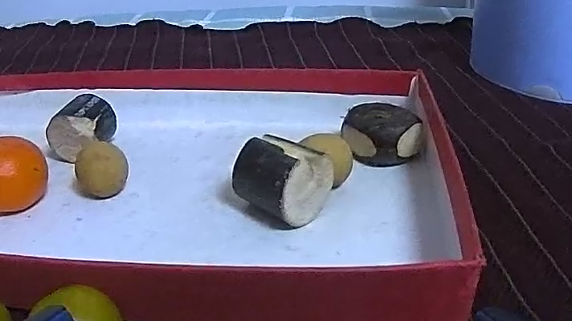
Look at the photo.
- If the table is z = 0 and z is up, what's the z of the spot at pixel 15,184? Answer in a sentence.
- The spot at pixel 15,184 is 0.02m above the table.
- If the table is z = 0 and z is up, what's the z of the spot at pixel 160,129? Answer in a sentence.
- The spot at pixel 160,129 is 0.00m above the table.
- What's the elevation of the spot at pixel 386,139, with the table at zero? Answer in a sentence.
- Measured up from the table, the spot at pixel 386,139 is at 0.02m.
